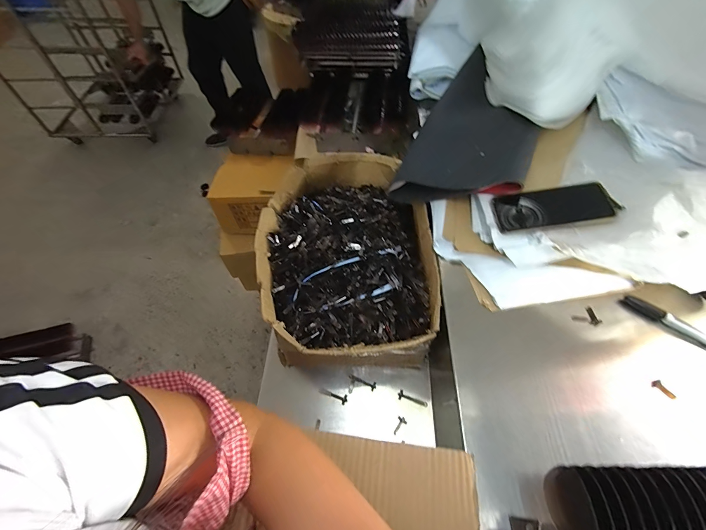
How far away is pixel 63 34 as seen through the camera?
1936mm

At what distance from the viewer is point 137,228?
66.85 inches

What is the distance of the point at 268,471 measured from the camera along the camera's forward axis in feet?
0.873

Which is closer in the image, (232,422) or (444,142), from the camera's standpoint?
(232,422)

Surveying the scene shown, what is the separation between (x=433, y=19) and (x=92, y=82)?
235.1 cm

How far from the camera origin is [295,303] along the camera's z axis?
1.758ft

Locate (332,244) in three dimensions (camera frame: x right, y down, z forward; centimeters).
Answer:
(-3.8, -3.9, 58.9)

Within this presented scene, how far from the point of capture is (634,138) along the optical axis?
478mm

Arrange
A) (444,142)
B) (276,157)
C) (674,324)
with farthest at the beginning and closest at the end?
(276,157) > (444,142) > (674,324)

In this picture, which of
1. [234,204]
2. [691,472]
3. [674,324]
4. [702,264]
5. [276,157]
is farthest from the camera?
[276,157]

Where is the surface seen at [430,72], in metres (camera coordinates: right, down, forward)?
(0.192, -0.475, 0.783)

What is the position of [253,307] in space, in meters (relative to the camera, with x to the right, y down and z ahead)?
(-0.454, 0.196, 1.449)

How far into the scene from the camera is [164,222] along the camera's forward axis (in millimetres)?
1719

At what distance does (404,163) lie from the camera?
2.089 ft

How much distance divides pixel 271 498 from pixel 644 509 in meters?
0.318

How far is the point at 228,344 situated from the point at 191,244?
609 millimetres

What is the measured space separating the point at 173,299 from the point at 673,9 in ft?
5.915

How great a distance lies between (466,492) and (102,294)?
1749 mm

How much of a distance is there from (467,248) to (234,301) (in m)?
1.217

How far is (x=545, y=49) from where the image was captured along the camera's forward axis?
538 mm

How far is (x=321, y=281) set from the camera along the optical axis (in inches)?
21.55

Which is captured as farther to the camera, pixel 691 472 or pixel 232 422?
pixel 691 472
